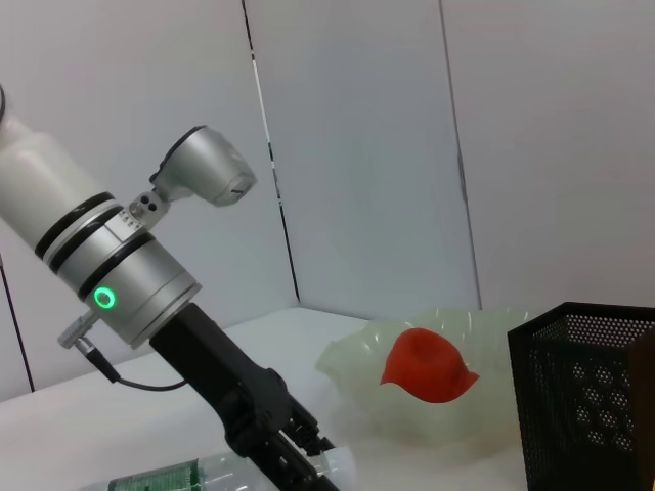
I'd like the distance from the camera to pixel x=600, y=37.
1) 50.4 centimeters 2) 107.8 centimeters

1

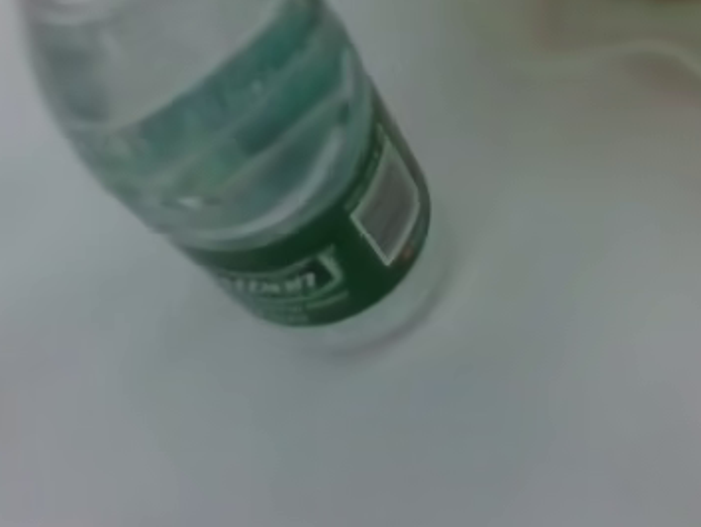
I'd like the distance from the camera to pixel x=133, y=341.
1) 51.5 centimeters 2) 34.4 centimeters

2

